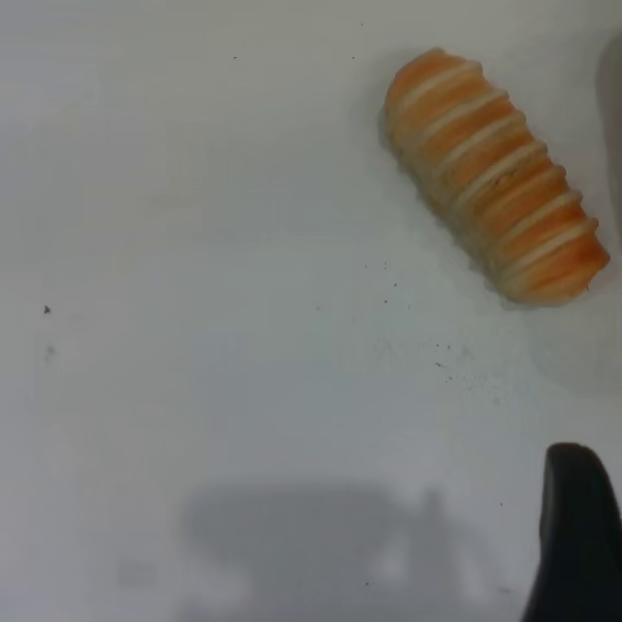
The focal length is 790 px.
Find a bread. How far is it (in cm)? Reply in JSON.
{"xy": [496, 192], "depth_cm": 38.6}
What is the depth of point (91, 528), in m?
0.369
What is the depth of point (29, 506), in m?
0.368
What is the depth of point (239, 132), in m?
0.419
